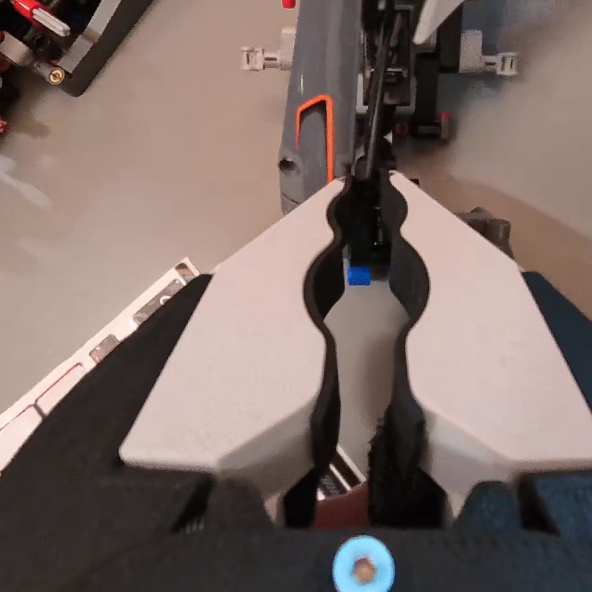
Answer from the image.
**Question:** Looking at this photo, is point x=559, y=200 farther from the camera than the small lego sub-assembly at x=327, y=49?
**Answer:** yes

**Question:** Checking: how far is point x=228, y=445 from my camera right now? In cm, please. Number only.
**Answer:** 7

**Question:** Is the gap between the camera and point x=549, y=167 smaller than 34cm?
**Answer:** yes

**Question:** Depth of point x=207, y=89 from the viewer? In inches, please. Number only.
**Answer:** 8

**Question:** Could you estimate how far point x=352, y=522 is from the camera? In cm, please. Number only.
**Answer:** 19

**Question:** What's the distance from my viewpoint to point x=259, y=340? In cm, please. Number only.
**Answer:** 8

